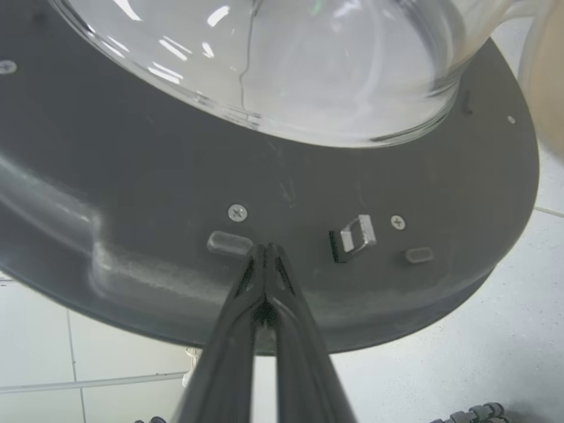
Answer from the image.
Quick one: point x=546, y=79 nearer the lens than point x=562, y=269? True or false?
True.
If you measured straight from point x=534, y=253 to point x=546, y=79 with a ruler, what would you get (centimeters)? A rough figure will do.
27 centimeters.
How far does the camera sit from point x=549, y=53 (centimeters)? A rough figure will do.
32 centimeters.
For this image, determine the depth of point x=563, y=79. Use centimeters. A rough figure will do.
33 centimeters.
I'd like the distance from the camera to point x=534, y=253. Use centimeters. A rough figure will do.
47 centimeters.
